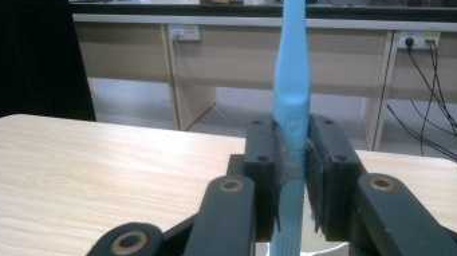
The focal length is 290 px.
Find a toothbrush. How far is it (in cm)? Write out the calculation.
Pixel: (292, 62)
Edge pixels: (274, 118), (309, 119)
Size in the image = √((309 - 274)² + (119 - 118)²) = 35 px
Physical size ≈ 1.1 cm
Distance from the camera = focal length · physical size / size in the image = 290 · 1.1 / 35 = 9.1 cm
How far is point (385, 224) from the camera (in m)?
0.057
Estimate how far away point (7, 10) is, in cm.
101.7
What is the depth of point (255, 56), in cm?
148.7
